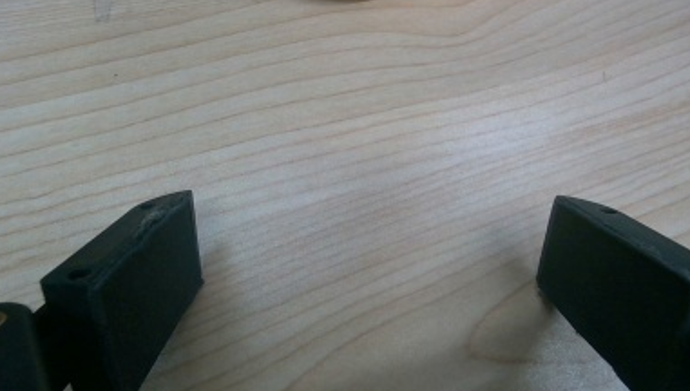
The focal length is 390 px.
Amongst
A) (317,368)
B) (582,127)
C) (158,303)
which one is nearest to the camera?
(158,303)

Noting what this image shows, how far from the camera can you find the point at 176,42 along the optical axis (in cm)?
13.4

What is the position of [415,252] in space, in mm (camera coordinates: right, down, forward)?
(19, 15, 105)

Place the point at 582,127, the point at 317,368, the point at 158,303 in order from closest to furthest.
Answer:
1. the point at 158,303
2. the point at 317,368
3. the point at 582,127

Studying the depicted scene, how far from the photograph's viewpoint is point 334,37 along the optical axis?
13.7cm

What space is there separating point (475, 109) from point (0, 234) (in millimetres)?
141

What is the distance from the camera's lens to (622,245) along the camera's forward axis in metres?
0.070

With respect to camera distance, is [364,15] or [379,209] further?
[364,15]

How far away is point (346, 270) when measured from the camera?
0.335 feet

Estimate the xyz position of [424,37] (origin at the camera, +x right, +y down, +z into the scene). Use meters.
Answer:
(0.028, -0.055, 0.138)

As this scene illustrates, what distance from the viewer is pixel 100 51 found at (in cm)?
13.2

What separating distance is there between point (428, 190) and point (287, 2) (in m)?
0.089

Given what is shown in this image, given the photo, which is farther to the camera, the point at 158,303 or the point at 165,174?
the point at 165,174

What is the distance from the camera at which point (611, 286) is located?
0.073 metres

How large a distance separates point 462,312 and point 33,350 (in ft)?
0.288

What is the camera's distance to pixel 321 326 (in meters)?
0.097

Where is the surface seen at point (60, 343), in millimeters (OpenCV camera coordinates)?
(-45, 23, 60)

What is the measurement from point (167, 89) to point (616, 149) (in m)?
0.142

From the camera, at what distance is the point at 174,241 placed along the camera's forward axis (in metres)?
0.079

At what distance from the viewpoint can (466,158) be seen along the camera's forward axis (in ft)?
0.387

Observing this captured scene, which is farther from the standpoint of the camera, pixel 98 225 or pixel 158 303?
pixel 98 225

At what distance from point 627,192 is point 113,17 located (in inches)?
7.05

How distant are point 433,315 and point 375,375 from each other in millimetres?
21
